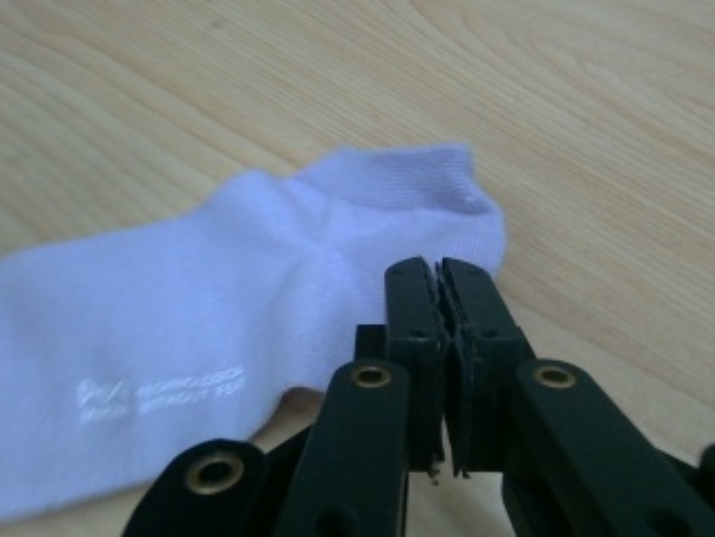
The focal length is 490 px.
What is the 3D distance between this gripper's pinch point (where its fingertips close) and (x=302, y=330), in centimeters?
2.9

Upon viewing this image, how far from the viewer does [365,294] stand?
114 millimetres

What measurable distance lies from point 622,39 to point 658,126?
0.05 metres

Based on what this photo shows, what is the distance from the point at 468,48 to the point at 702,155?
9.3 centimetres

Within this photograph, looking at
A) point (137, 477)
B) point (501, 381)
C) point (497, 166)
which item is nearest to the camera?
point (501, 381)

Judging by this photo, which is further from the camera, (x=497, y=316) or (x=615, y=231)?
(x=615, y=231)

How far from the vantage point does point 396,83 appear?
0.598 feet

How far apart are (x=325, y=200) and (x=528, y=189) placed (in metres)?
0.06

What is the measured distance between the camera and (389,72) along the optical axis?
18.6cm

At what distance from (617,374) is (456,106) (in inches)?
4.13

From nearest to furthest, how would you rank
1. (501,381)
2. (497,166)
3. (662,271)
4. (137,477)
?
1. (501,381)
2. (137,477)
3. (662,271)
4. (497,166)

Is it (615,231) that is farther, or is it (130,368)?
(615,231)

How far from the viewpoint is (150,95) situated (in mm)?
201

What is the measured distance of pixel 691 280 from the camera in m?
0.12

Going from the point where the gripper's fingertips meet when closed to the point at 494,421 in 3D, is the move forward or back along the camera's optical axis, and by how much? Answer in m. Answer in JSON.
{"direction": "back", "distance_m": 0.036}

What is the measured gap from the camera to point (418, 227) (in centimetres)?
12.4

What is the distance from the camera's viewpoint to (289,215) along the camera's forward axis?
0.14m

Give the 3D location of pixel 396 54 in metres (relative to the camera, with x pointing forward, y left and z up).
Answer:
(0.191, -0.016, 0.084)

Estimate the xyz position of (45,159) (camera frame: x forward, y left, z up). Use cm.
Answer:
(19.0, 11.7, 4.1)

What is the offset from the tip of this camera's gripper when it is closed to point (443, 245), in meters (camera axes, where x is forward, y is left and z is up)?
(0.008, -0.005, 0.014)

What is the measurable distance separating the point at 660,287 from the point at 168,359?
128mm

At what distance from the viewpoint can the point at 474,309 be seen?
0.08m

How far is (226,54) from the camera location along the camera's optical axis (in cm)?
20.7

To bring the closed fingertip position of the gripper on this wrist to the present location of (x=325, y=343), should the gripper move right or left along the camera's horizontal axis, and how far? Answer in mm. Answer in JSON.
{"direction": "left", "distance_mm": 23}

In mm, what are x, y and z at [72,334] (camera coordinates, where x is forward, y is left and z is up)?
(124, 70, -16)

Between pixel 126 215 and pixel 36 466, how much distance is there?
89mm
